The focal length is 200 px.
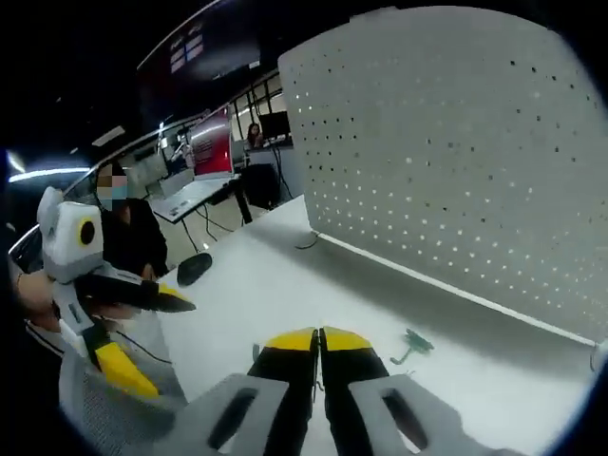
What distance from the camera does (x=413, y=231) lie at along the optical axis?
10.11 inches

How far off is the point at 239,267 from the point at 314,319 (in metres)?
0.207

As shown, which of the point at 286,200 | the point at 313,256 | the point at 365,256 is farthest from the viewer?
the point at 286,200

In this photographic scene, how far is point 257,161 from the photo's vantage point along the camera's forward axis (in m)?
2.579

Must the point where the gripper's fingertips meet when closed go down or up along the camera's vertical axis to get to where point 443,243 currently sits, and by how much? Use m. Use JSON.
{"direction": "up", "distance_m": 0.042}

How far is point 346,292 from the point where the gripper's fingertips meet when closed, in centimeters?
17.5

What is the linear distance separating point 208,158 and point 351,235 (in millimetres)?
612

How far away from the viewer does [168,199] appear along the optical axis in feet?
2.128

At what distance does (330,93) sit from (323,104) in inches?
0.89

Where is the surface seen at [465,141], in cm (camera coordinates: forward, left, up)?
(14.9, -15.4, 9.5)

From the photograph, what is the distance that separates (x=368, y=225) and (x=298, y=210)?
28.6 centimetres

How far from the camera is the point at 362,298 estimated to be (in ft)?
0.916

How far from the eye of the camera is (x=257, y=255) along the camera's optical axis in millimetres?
417

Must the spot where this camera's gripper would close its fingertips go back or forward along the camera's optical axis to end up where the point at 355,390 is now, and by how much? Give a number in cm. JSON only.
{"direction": "back", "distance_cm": 7.8}

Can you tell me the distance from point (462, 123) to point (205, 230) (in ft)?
9.189

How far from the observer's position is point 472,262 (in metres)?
0.203

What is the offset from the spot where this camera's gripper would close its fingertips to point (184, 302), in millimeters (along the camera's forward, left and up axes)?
(49, 155, -20)

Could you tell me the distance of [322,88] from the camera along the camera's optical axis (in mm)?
236

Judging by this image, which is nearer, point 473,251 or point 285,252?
point 473,251

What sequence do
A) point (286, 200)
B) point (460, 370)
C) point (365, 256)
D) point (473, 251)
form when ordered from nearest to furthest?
1. point (460, 370)
2. point (473, 251)
3. point (365, 256)
4. point (286, 200)

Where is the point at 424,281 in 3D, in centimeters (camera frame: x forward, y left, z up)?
(27.7, -17.0, -7.6)

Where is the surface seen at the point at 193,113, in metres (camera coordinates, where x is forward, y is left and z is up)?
(3.928, 3.290, 3.219)

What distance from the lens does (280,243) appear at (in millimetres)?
438

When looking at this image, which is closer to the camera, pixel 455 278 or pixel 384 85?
pixel 384 85

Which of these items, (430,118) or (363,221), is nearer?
(430,118)

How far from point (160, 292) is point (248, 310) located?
0.154 meters

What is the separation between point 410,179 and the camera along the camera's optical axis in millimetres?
224
